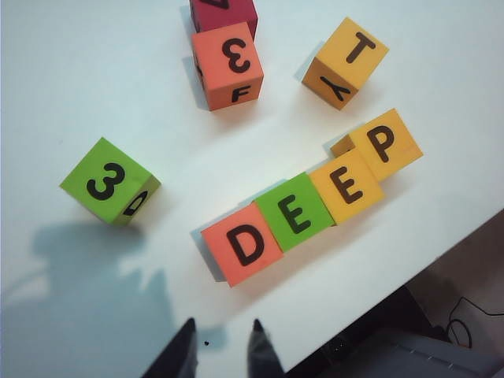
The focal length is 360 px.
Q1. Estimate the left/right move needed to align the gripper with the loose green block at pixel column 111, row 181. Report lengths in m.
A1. It's 0.108 meters left.

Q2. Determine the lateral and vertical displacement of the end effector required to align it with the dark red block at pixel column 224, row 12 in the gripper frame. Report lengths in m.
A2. Move 0.023 meters left and 0.063 meters up.

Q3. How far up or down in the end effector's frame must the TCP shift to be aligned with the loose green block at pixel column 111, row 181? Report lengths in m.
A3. Move the gripper 0.051 meters down.

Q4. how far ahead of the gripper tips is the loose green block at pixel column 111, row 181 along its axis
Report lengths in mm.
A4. Estimated 183 millimeters.

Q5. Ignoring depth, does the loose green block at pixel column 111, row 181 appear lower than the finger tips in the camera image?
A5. No.

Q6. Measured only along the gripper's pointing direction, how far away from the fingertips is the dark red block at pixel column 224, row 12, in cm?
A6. Roughly 28.3 centimeters ahead of the tips.

